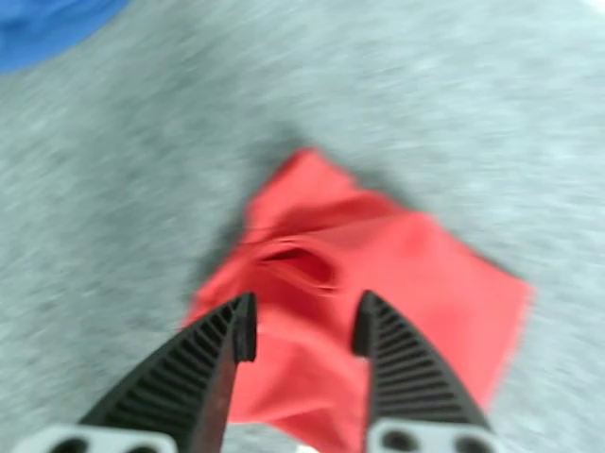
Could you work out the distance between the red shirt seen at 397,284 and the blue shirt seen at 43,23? About 279 mm, straight-line.
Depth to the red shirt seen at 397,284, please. Roughly 246 mm.
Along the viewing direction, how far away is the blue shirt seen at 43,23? Roughly 279 mm.
